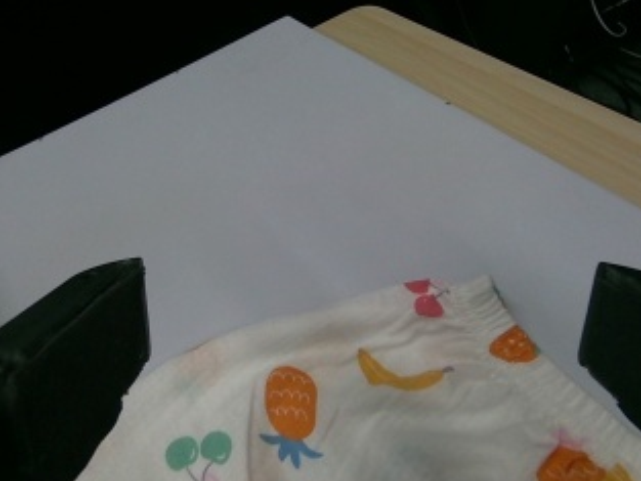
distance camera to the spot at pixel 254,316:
9 in
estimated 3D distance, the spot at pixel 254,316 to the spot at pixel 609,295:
7 in
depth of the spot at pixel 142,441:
8 in
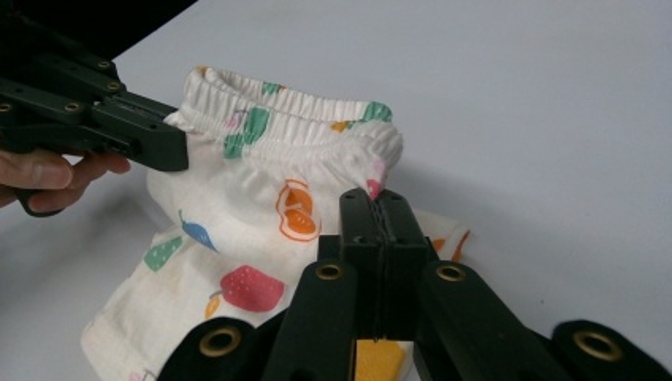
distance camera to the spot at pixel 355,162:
4 in
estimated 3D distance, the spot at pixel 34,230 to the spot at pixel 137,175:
4 in
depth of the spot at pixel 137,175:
11 in
